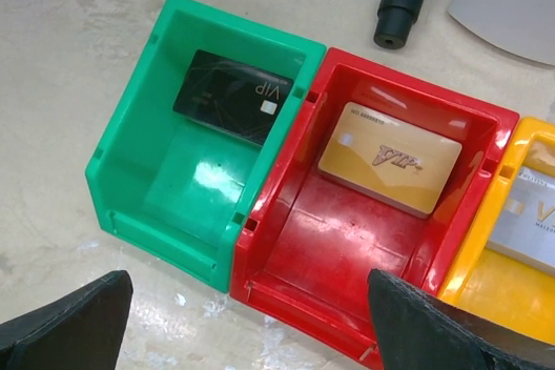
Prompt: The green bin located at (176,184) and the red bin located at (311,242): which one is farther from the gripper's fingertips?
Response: green bin

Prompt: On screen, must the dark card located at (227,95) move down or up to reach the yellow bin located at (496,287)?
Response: down

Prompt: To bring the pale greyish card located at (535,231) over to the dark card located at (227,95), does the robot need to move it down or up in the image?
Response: up

